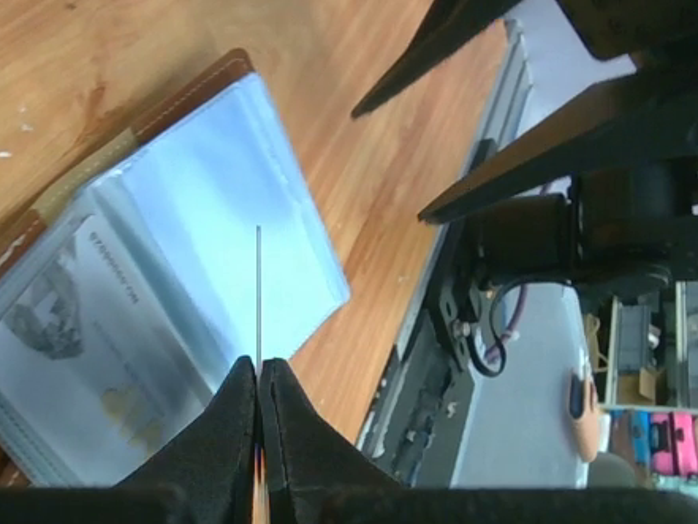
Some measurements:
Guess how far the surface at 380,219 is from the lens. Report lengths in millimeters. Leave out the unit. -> 377
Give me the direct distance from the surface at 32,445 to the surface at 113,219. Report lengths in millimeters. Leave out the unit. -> 64
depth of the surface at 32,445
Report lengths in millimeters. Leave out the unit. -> 152
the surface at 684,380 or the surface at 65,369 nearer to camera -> surface at 65,369
